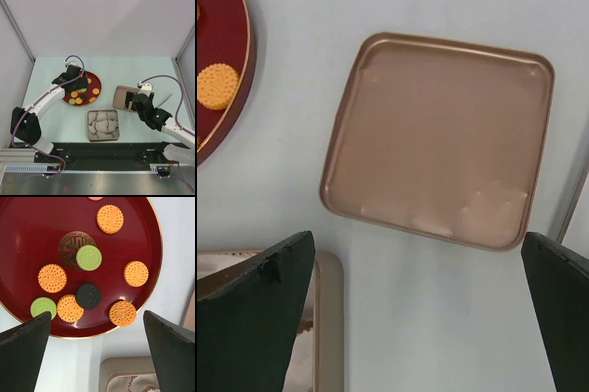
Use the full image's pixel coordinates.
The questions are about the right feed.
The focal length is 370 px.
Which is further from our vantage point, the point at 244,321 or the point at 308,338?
the point at 308,338

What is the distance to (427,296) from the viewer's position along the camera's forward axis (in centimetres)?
30.6

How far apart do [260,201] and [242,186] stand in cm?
2.6

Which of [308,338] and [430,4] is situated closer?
[308,338]

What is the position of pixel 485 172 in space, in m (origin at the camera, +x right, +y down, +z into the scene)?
(0.081, -0.020, 0.316)

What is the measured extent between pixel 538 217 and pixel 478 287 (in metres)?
0.078

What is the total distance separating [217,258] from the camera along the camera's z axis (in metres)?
0.311

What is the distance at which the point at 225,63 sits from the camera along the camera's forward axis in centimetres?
39.0

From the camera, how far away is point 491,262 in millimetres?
302

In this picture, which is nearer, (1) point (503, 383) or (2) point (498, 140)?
(1) point (503, 383)

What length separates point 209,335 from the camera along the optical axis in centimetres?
8.1

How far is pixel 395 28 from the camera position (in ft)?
1.199

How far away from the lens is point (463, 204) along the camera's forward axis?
1.031 ft

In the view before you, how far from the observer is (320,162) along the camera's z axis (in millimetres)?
350

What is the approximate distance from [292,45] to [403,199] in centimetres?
20.4

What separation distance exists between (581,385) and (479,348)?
8.29 inches

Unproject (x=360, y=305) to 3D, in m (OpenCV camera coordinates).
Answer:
(-0.028, 0.095, 0.315)
